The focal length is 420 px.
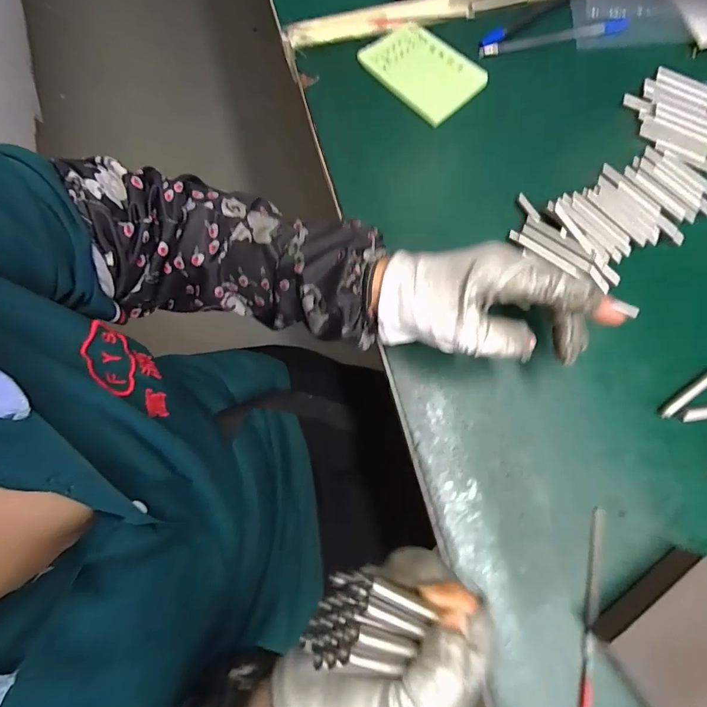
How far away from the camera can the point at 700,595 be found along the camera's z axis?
226 millimetres

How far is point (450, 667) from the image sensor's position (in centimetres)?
17.3

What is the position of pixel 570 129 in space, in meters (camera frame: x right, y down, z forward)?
(0.238, -0.245, 0.429)

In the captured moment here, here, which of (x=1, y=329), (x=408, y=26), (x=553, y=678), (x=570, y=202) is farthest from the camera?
(x=408, y=26)

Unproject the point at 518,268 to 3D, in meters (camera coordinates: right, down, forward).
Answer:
(0.092, -0.048, 0.222)

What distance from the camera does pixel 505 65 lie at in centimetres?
38.0

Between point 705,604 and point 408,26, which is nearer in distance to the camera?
point 705,604

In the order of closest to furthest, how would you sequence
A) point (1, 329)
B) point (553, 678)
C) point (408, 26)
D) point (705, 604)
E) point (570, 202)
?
point (1, 329) < point (705, 604) < point (553, 678) < point (570, 202) < point (408, 26)

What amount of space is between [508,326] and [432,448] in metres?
0.10

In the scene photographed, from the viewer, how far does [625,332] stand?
289 millimetres

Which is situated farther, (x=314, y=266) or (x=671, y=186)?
(x=671, y=186)

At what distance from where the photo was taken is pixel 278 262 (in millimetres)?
271

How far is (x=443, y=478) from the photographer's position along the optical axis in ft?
0.91

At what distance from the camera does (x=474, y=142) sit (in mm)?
490

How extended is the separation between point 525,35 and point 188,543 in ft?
1.61

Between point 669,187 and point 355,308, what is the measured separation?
0.28m

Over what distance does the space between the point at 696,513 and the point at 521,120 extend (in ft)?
1.33

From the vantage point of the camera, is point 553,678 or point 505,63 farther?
point 505,63

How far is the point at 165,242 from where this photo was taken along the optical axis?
28.3 centimetres

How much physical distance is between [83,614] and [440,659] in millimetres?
150

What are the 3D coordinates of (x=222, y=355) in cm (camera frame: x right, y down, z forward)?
(-15.2, 0.1, 50.8)

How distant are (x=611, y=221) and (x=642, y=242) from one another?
0.03 metres

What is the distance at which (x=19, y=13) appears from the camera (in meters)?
1.72
